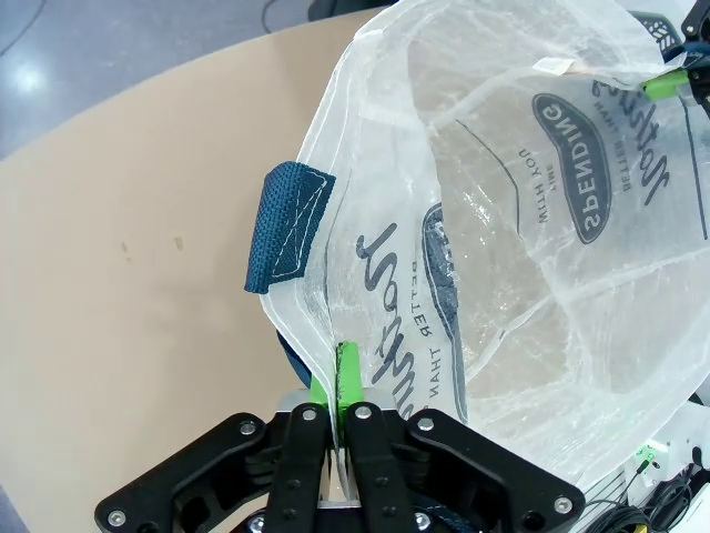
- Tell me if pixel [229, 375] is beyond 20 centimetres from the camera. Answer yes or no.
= Yes
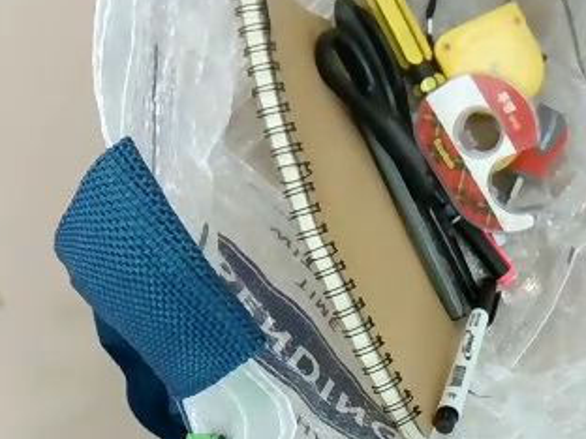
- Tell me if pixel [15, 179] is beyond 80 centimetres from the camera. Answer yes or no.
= No
